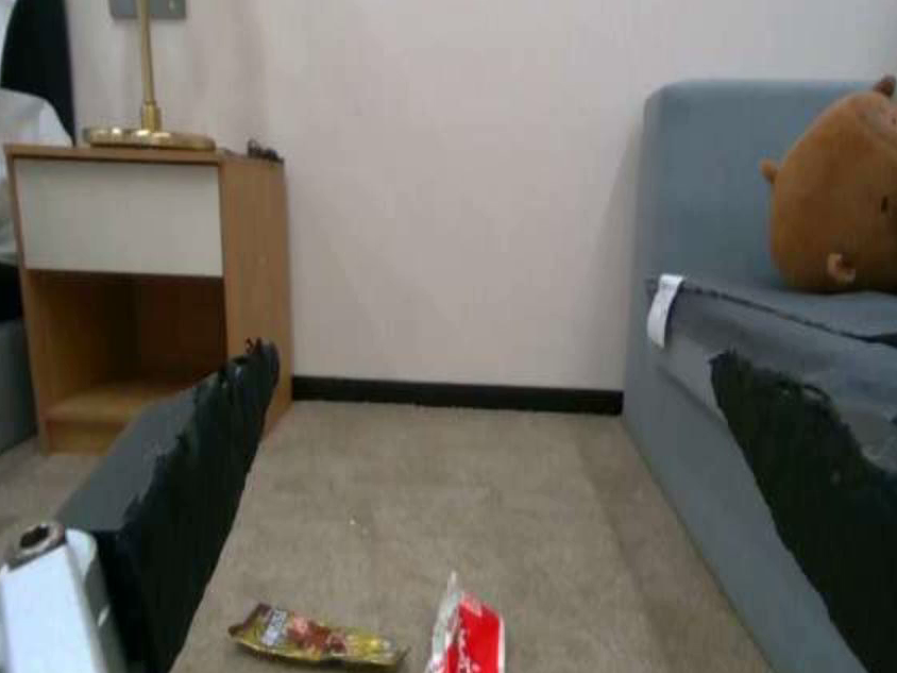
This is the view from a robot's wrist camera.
Tell me how far into the scene the red-and-white packet sits, measured from the camera. -> About 59.9 centimeters
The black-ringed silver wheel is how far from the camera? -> This image doesn't seem to have a black-ringed silver wheel in it.
